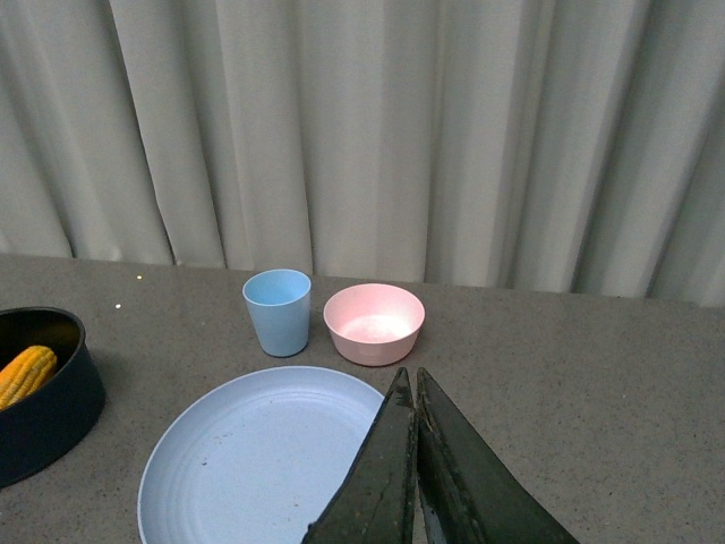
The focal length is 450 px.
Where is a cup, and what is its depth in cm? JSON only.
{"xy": [278, 312], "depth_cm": 48.7}
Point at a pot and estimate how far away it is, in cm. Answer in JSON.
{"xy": [40, 397], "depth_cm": 38.0}
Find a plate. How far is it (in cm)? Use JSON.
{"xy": [255, 455], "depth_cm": 41.3}
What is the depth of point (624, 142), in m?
0.581
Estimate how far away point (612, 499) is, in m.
0.377
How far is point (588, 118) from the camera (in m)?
0.544
